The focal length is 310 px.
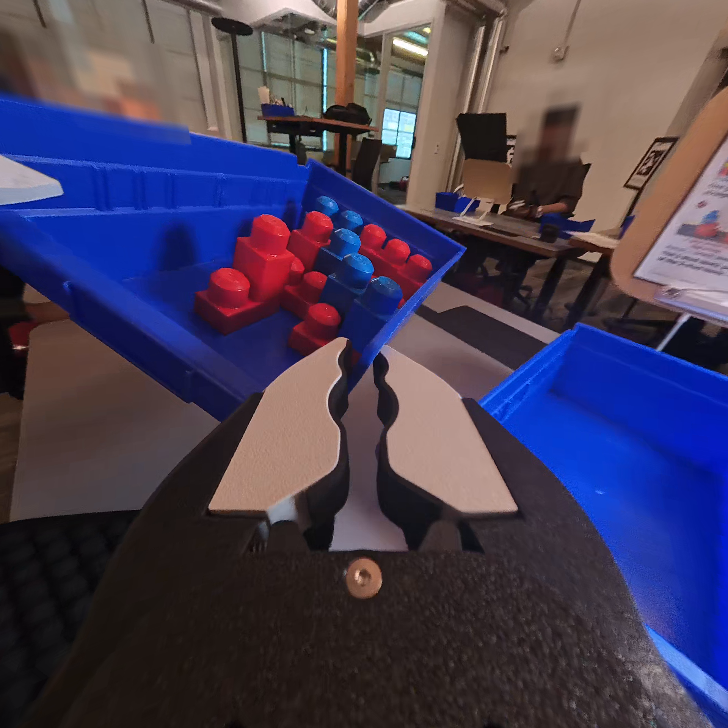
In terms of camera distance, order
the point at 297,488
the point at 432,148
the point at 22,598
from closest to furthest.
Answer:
1. the point at 297,488
2. the point at 22,598
3. the point at 432,148

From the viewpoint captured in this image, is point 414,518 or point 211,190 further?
point 211,190

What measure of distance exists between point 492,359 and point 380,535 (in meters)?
0.34

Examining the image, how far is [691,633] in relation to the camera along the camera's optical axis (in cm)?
21.6

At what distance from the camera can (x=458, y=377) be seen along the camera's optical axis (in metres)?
0.44

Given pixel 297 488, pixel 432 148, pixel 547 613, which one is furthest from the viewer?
pixel 432 148

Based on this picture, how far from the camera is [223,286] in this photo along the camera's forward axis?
209 mm

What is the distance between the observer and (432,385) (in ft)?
0.33

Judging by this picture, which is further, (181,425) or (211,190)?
(181,425)

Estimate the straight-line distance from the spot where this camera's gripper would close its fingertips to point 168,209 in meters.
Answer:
0.20

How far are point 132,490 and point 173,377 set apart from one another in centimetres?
19.1

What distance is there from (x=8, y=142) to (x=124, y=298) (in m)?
0.10

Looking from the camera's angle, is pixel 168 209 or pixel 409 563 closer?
pixel 409 563

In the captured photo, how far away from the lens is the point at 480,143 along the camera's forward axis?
172.3cm

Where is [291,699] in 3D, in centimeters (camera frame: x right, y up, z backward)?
(-0.9, -4.2, -3.8)

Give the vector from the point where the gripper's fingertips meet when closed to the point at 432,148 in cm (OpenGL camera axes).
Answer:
(105.3, 328.8, -452.6)

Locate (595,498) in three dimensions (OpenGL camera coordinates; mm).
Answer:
(227, -132, -299)

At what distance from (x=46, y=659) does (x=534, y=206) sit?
2.66m

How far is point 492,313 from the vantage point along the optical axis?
0.64 metres

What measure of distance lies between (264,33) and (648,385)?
287.90 inches

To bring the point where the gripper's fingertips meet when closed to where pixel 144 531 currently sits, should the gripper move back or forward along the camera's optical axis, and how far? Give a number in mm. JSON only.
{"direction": "back", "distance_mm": 84}

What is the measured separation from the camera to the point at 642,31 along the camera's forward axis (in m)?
3.04

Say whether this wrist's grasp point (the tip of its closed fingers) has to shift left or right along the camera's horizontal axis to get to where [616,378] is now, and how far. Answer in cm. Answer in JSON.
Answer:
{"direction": "right", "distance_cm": 31.1}

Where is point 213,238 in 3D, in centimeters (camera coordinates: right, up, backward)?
(-13.4, 11.1, -27.1)

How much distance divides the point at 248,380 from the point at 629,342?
1.398ft

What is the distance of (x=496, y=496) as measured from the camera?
0.07m

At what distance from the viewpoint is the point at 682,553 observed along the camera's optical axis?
0.26m
